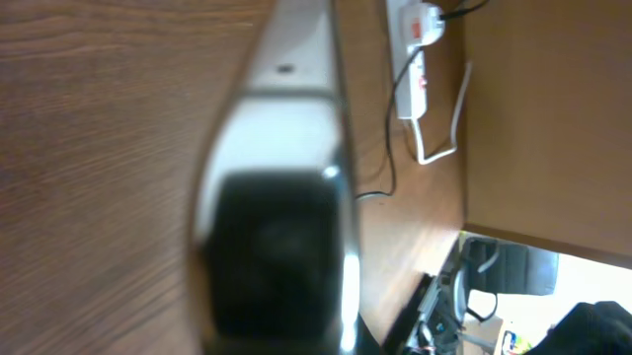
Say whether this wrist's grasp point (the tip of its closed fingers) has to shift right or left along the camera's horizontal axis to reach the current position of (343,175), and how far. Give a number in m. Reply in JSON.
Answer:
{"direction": "right", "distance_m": 0.031}

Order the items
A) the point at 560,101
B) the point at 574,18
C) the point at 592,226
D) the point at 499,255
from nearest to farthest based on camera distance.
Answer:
1. the point at 574,18
2. the point at 560,101
3. the point at 592,226
4. the point at 499,255

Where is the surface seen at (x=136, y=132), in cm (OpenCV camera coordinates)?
(-10.7, -2.7, 19.0)

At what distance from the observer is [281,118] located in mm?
286

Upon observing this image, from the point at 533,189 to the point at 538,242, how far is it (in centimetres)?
14.8

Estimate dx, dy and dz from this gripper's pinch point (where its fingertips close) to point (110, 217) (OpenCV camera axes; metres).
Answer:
(-0.117, -0.011, 0.087)

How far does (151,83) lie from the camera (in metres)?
0.195

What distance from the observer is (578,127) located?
0.675 meters

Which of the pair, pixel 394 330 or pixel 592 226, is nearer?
pixel 394 330

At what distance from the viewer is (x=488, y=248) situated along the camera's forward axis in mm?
2234

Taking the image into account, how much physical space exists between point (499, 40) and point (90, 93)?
79.7 centimetres

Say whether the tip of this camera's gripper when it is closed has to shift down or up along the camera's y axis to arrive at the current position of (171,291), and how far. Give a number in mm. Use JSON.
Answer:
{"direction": "down", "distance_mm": 43}

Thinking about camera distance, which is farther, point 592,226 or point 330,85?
point 592,226

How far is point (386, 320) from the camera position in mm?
511

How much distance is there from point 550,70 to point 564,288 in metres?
2.366

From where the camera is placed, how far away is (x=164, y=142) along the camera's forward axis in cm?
20.4

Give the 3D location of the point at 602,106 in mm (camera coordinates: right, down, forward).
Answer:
(574, -143, 636)

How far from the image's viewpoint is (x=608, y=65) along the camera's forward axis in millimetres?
608

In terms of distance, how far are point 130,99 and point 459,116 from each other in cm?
72.5

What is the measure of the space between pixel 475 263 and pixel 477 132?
186.5cm

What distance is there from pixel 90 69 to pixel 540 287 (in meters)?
2.961

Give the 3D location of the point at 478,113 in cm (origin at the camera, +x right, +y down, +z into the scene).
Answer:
(39.8, -15.8, 78.6)

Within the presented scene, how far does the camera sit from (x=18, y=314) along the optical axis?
15.4 centimetres

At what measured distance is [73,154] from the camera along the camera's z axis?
0.546 ft

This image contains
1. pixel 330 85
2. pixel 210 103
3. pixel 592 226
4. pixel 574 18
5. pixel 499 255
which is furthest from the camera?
pixel 499 255

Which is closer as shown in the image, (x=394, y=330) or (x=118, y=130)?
(x=118, y=130)

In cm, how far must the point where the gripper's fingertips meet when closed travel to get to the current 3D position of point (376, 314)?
42.9
